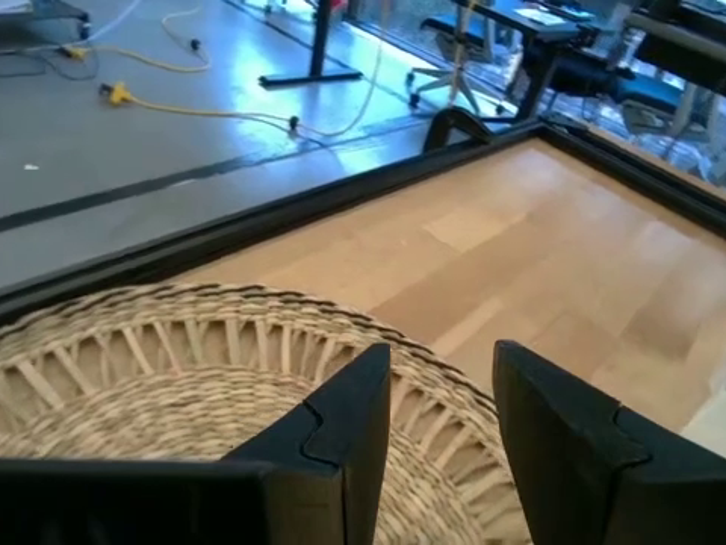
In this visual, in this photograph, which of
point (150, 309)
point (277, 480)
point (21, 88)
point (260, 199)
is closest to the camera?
point (277, 480)

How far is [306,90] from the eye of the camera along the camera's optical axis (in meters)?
2.944

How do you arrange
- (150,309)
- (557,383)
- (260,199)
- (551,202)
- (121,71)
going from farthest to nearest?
(121,71) → (260,199) → (551,202) → (150,309) → (557,383)

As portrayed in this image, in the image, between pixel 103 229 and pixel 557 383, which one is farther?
pixel 103 229

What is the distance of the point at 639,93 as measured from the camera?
2279 millimetres

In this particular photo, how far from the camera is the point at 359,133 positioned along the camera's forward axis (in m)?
2.642

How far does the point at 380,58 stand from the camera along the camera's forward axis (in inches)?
141.37

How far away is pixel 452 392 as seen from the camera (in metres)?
0.297

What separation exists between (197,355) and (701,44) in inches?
37.99

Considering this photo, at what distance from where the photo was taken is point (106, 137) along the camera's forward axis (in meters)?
2.087

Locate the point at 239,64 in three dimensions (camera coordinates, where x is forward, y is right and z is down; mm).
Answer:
(3018, -749, -1266)

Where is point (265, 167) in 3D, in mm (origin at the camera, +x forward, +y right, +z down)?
(2171, -426, -460)

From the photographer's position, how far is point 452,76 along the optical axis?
3.127 m

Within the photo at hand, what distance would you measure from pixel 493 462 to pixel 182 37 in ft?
11.426

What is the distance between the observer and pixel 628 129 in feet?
8.139

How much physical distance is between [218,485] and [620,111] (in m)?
2.857

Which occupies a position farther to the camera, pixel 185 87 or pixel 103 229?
pixel 185 87

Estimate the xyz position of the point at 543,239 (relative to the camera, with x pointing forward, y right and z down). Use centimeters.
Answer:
(47.9, 18.0, -3.2)

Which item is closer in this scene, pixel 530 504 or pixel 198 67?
pixel 530 504

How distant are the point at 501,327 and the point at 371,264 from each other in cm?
11.1

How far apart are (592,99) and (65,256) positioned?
7.892 feet

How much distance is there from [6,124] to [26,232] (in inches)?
28.17

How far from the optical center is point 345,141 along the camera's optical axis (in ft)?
8.324
